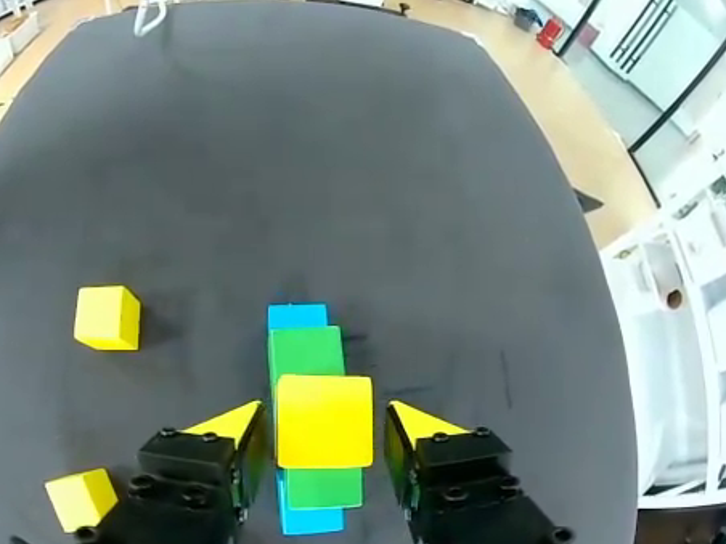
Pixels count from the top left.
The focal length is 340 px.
Prompt: What's the camera depth reading for the yellow cube near <325, 411>?
Response: It's roughly 109 mm from the lens.

Prompt: Give an estimate of the distance between the point at <288, 276> and the yellow cube near <325, 411>.
Response: About 113 mm, straight-line.

Prompt: Assess if the point at <188, 477> is at a larger distance from the camera than the point at <98, 254>.
Response: No

Prompt: Can you estimate how far the point at <281, 276> is from the point at <98, 254>?
Response: Just about 130 mm.

Prompt: Give an estimate of the distance between the point at <574, 276> and the point at <334, 236>.
Response: It's about 225 mm.

Prompt: I want to know how far the point at <334, 236> is from the camera.
Response: Roughly 227 mm.

Prompt: The point at <336, 158> further away than the point at <281, 276>?
Response: Yes

Prompt: What's the distance from my viewpoint to the point at <574, 276>?
Response: It's about 276 mm away.

